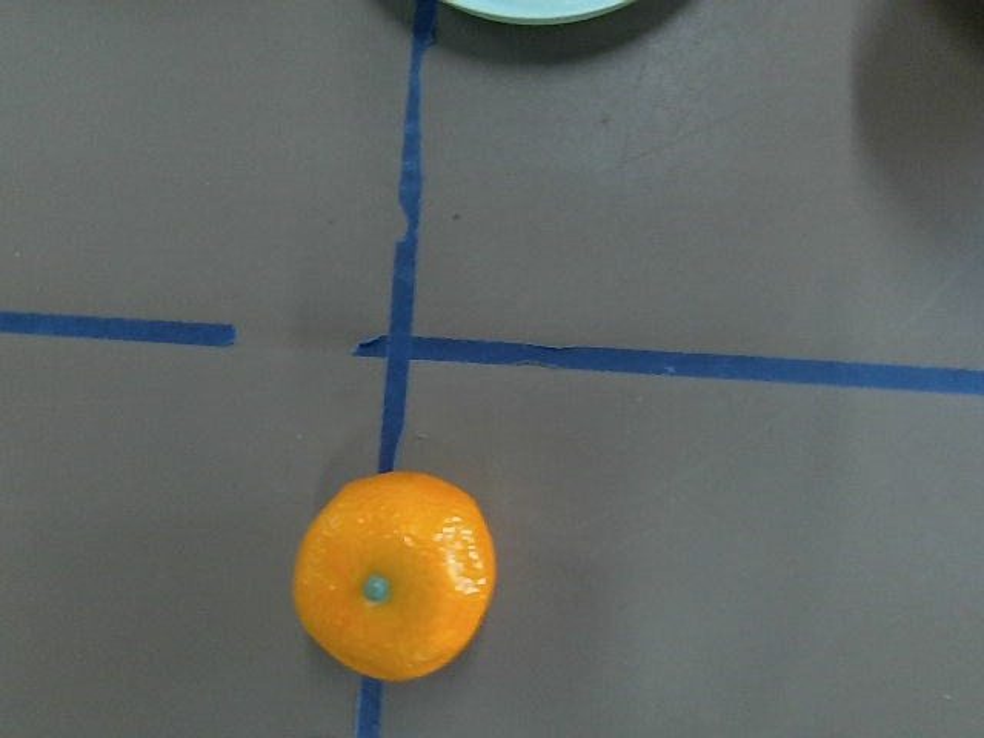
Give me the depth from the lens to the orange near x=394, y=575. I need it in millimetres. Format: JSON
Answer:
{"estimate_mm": 240}
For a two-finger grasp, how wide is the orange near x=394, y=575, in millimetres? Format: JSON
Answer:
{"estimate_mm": 69}
